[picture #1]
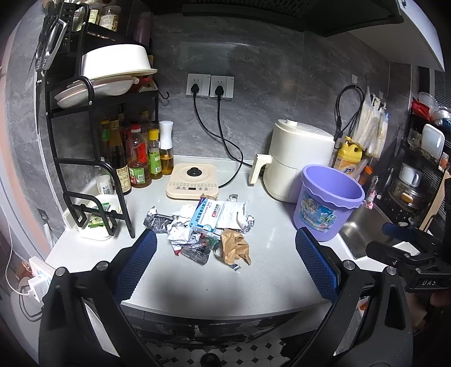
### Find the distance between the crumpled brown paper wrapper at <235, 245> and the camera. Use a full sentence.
The depth of the crumpled brown paper wrapper at <235, 245> is 34.5 cm.

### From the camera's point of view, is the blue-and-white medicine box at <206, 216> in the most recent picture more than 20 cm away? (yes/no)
Yes

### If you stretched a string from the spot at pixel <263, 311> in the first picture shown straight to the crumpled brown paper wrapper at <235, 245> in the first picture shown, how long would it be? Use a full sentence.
Measured point to point, the spot at pixel <263, 311> in the first picture shown and the crumpled brown paper wrapper at <235, 245> in the first picture shown are 15.2 cm apart.

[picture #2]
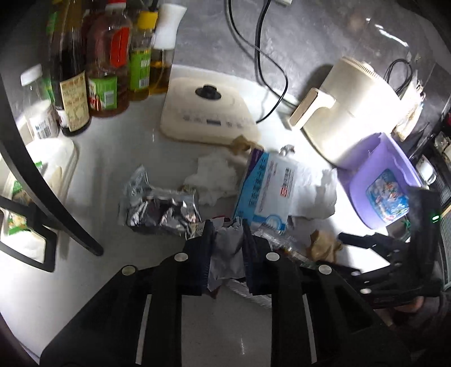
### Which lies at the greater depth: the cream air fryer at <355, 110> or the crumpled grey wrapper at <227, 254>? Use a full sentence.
Of the cream air fryer at <355, 110> and the crumpled grey wrapper at <227, 254>, the one with the larger depth is the cream air fryer.

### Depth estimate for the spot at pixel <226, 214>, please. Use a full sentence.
The distance from the camera to the spot at pixel <226, 214> comes out to 20.6 cm.

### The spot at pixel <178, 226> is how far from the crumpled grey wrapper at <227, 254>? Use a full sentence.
The vector from the crumpled grey wrapper at <227, 254> to the spot at pixel <178, 226> has a length of 7.8 cm.

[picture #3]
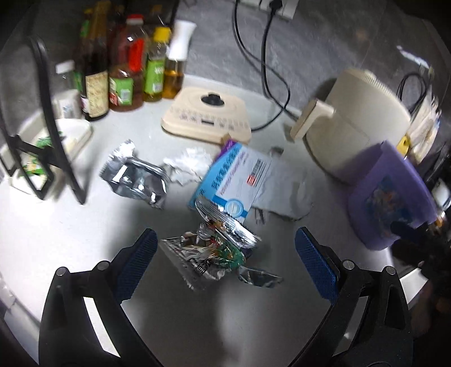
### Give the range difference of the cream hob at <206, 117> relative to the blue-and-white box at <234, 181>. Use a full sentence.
With the blue-and-white box at <234, 181> set to zero depth, the cream hob at <206, 117> sits at 11.2 cm.

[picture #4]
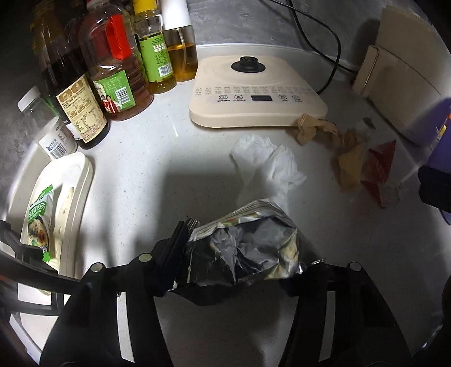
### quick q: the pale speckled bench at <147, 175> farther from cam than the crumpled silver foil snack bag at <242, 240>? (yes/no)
Yes

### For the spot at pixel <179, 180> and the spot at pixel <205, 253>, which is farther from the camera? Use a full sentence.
Comparing how far the spot at pixel <179, 180> and the spot at pixel <205, 253> are from the camera, the farther is the spot at pixel <179, 180>.

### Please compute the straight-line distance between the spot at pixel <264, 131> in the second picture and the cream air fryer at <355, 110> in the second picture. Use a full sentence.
The vector from the spot at pixel <264, 131> in the second picture to the cream air fryer at <355, 110> in the second picture has a length of 21.8 cm.

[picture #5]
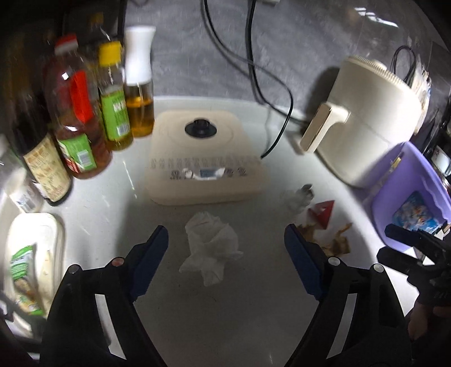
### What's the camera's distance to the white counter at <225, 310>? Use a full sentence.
Along the camera's viewing axis, the white counter at <225, 310> is 13.9 cm out.

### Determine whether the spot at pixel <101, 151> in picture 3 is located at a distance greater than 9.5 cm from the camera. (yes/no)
Yes

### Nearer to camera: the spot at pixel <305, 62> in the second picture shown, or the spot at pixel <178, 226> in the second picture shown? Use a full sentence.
Between the spot at pixel <305, 62> in the second picture shown and the spot at pixel <178, 226> in the second picture shown, the one more in the foreground is the spot at pixel <178, 226> in the second picture shown.

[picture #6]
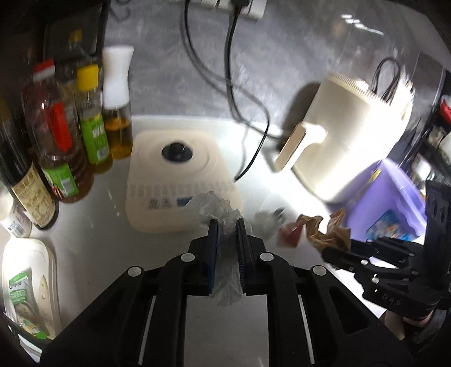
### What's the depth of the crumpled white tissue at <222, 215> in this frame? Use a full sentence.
In this image, the depth of the crumpled white tissue at <222, 215> is roughly 11.7 cm.

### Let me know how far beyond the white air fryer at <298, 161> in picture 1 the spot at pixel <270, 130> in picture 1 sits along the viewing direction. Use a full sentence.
Depth-wise, the spot at pixel <270, 130> in picture 1 exceeds the white air fryer at <298, 161> in picture 1 by 18.0 cm.

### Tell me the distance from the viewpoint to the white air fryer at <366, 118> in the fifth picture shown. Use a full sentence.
The range from the camera to the white air fryer at <366, 118> in the fifth picture shown is 22.1 cm.

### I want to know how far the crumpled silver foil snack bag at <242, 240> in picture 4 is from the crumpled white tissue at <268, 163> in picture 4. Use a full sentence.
Measured in 3D, the distance from the crumpled silver foil snack bag at <242, 240> in picture 4 to the crumpled white tissue at <268, 163> in picture 4 is 8.3 cm.

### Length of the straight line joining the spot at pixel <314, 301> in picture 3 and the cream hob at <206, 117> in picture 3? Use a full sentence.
The spot at pixel <314, 301> in picture 3 and the cream hob at <206, 117> in picture 3 are 35.1 cm apart.

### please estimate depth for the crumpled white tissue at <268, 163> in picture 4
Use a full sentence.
Judging by eye, the crumpled white tissue at <268, 163> in picture 4 is 14.7 cm from the camera.

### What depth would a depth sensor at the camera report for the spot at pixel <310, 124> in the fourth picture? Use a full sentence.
The spot at pixel <310, 124> in the fourth picture appears at a camera distance of 15.4 cm.

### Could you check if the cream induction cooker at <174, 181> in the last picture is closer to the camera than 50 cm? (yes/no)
Yes

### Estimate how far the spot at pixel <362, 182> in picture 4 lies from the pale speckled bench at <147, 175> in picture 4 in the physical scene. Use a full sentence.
The estimated distance from the spot at pixel <362, 182> in picture 4 to the pale speckled bench at <147, 175> in picture 4 is 22.9 cm.

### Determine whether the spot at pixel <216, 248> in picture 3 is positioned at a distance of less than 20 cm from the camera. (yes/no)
Yes

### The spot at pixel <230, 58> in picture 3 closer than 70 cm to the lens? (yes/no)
Yes

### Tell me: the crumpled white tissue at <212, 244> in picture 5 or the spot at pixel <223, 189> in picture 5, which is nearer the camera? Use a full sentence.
Of the spot at pixel <223, 189> in picture 5 and the crumpled white tissue at <212, 244> in picture 5, the one nearer the lens is the crumpled white tissue at <212, 244> in picture 5.

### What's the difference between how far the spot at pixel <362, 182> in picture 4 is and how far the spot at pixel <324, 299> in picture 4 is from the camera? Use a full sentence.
The difference in camera distance, the spot at pixel <362, 182> in picture 4 minus the spot at pixel <324, 299> in picture 4, is 9.9 cm.

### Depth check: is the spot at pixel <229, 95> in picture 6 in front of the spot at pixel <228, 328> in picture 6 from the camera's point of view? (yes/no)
No

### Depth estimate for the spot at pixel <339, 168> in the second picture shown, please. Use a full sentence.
The distance between the lens and the spot at pixel <339, 168> in the second picture shown is 38.7 cm.

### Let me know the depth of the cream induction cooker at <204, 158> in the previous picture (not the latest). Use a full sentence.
Seen from the camera, the cream induction cooker at <204, 158> in the previous picture (not the latest) lies at a depth of 24.5 cm.

